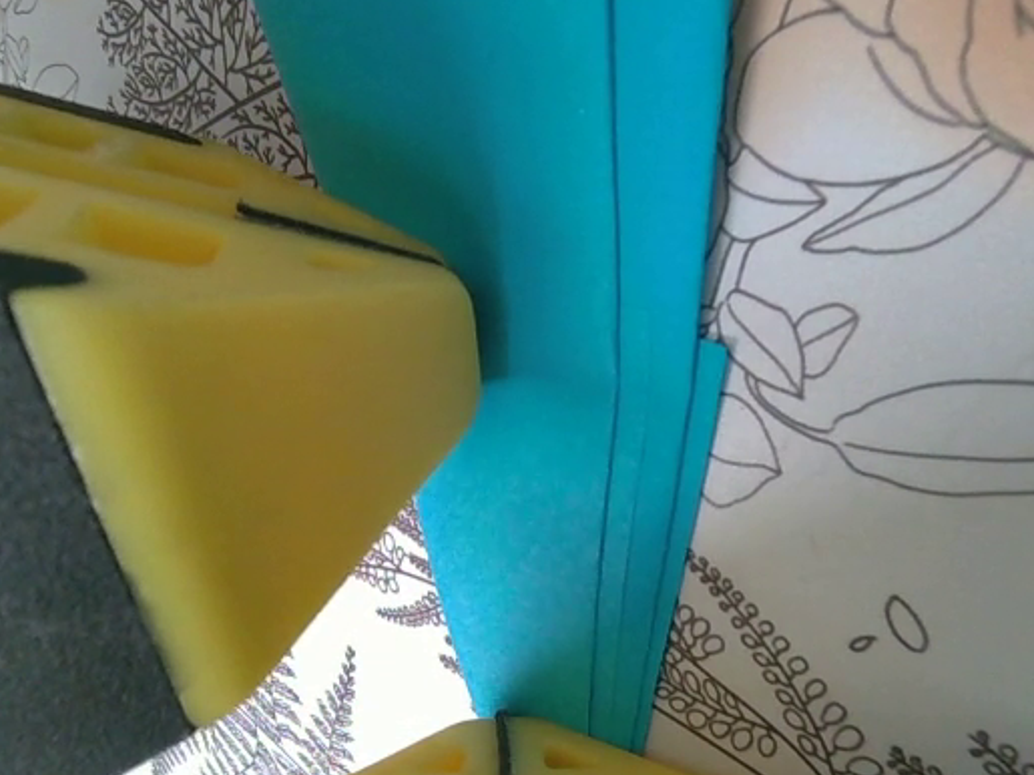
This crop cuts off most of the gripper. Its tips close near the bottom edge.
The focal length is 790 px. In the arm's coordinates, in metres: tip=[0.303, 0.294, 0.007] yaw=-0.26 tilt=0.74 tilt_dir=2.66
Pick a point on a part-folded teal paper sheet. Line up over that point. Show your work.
Part-folded teal paper sheet: at (525, 123)
Spot straight below the gripper: (516, 751)
Error right in the image ≈ 0.006 m
Error up in the image ≈ 0.069 m
Image right, in the arm's axes = (cos(yaw), sin(yaw)) = (cos(-0.26), sin(-0.26)) = (0.966, -0.257)
Image up, in the arm's axes = (-sin(yaw), cos(yaw)) = (0.257, 0.966)
Move = error right × image right + error up × image up = 0.006 × (0.966, -0.257) + 0.069 × (0.257, 0.966) = (0.024, 0.065) m
New position = tip + move = (0.303, 0.294) + (0.024, 0.065) = (0.327, 0.359) m
Distance to move = √(0.024² + 0.065²) = 0.069 m
Lined up before moving (within 0.02 m)? 0.069 ≥ 0.02, so no
